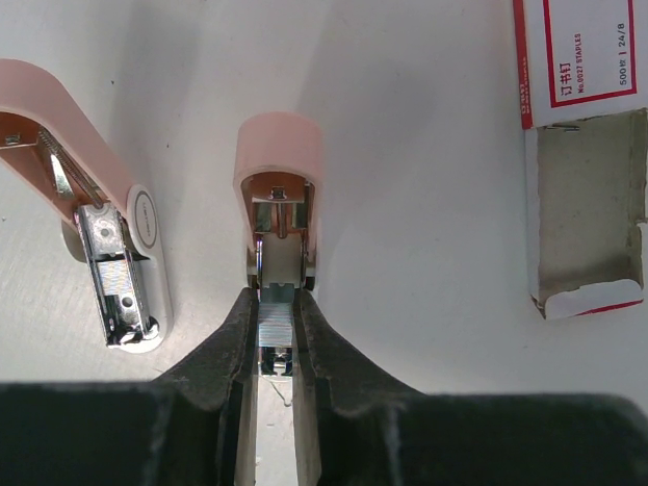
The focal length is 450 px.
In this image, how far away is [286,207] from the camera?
0.135 meters

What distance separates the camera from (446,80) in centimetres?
16.7

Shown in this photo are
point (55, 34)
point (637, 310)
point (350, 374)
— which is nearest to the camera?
point (350, 374)

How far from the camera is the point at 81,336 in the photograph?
17.4cm

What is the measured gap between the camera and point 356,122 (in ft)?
0.551

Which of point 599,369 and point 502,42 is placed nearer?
point 502,42

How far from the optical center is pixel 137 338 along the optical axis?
0.529 ft

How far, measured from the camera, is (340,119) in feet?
0.549

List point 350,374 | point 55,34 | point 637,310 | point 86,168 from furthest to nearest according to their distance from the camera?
point 637,310 > point 55,34 > point 86,168 > point 350,374

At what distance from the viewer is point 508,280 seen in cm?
18.0

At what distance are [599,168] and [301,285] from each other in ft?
0.387

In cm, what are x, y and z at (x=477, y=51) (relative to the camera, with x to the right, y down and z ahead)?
(5.5, -6.9, 16.7)

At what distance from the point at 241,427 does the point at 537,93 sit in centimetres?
14.6

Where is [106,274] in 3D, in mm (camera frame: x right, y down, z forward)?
(-78, 11, 154)

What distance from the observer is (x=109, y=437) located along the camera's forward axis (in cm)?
3.0

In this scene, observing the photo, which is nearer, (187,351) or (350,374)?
(350,374)

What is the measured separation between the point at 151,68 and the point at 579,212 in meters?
0.169

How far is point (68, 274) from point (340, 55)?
5.33 inches

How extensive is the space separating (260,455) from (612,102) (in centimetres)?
18.5

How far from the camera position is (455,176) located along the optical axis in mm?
173

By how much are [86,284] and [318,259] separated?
0.311 ft

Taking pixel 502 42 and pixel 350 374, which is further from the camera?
pixel 502 42

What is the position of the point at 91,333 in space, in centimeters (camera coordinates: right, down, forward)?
(-9.6, 3.7, 17.4)
